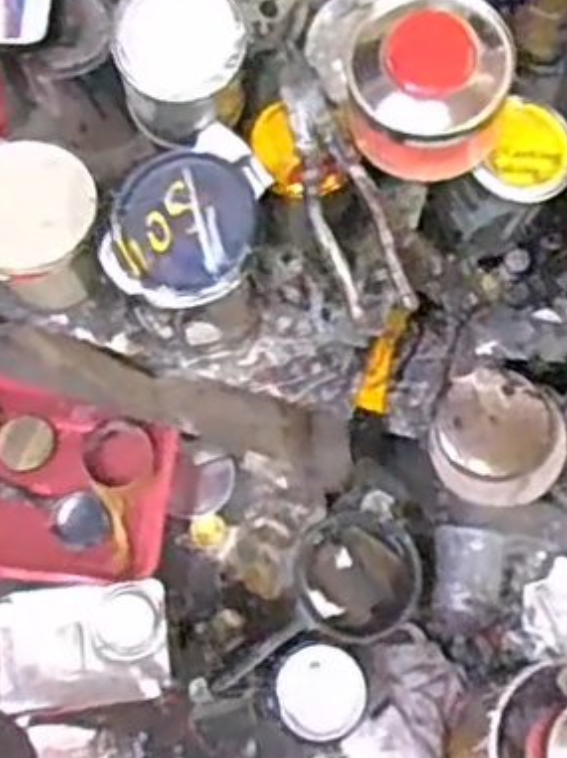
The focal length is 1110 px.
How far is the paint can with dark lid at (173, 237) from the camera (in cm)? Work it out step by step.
Edges: (207, 127), (207, 349)
Physical span: about 14.4 cm
Apparent span = 349 - 127 = 222 px
Distance = focal length * physical span / apparent span = 1110 * 14.4 / 222 = 72.0 cm
